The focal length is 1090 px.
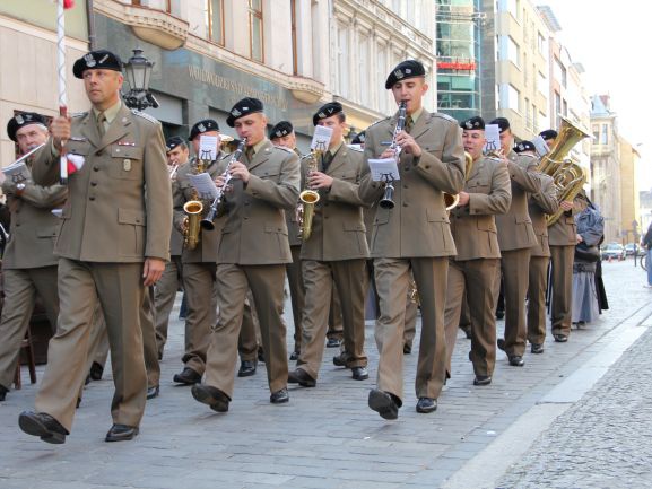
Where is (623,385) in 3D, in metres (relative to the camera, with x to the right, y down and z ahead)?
(2.10, 1.00, 7.69)

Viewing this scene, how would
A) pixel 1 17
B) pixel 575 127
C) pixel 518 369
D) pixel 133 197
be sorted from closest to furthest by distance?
1. pixel 133 197
2. pixel 518 369
3. pixel 575 127
4. pixel 1 17

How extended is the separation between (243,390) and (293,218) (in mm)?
2238

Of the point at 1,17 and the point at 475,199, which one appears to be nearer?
the point at 475,199

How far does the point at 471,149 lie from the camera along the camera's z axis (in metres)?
8.81

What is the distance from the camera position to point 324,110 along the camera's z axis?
920 cm

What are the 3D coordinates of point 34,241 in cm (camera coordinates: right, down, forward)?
(-207, -2, 767)

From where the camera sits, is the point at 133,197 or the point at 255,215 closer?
the point at 133,197

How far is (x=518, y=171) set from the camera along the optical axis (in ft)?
31.5

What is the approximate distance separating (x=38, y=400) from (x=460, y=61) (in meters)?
58.1

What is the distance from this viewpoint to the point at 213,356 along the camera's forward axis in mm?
7015

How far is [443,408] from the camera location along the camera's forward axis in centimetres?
718

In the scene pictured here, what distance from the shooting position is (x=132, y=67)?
16027 mm

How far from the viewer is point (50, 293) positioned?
7.73 metres

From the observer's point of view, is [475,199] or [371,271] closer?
[475,199]

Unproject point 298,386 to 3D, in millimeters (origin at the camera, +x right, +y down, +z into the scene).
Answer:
(-208, 1093, 8326)

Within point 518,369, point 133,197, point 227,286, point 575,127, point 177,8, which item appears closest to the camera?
point 133,197

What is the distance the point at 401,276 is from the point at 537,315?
4168 millimetres

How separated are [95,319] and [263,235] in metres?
1.61

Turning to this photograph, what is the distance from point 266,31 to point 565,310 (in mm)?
18037

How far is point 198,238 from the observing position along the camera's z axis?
857 centimetres

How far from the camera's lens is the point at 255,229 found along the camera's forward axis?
7440 mm

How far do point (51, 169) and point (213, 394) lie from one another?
1.77 m
